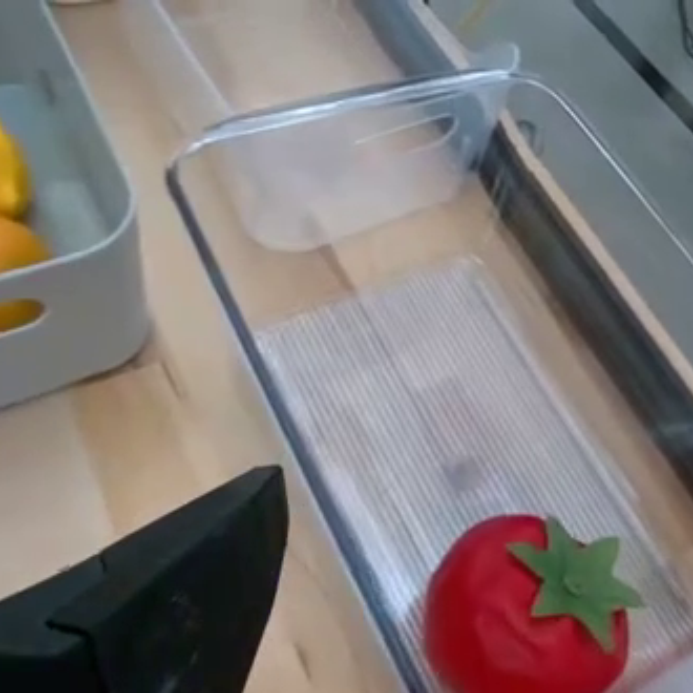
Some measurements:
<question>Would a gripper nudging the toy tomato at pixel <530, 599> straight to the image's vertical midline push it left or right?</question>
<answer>left</answer>
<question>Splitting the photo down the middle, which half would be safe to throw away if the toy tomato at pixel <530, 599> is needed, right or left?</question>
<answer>left</answer>
